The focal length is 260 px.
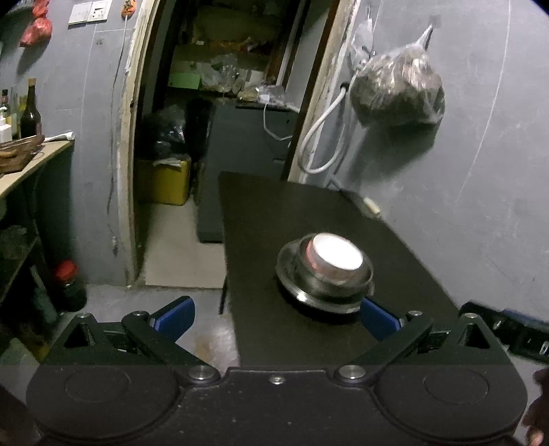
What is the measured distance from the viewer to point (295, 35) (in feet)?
5.210

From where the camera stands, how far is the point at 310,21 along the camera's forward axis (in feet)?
4.410

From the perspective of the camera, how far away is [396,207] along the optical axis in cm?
69.9

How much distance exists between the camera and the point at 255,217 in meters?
0.559

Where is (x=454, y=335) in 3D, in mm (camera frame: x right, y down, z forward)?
(64, 36, 72)

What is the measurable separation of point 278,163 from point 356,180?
63.5 centimetres

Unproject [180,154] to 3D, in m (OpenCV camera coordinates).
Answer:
(-0.718, -0.602, 1.721)

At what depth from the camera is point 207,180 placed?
1.382 m

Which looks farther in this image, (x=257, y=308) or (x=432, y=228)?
(x=432, y=228)

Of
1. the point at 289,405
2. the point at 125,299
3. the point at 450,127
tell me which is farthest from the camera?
the point at 125,299

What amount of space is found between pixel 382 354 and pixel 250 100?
5.003 ft

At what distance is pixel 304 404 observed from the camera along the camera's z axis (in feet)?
0.155

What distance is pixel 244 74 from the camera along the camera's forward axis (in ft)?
5.976

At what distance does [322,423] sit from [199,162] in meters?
1.866

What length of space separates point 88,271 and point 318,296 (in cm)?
125.1

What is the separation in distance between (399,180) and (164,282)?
1.207m

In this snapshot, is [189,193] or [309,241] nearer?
[309,241]

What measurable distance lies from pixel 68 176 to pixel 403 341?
3.837 feet

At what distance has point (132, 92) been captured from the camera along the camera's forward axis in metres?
0.704

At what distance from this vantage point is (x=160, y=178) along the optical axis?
1728 mm

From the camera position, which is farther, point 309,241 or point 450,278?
point 450,278

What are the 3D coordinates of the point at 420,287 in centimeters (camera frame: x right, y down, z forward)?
(30.9, 11.1, 49.2)

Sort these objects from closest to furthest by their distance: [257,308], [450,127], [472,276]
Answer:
1. [257,308]
2. [472,276]
3. [450,127]
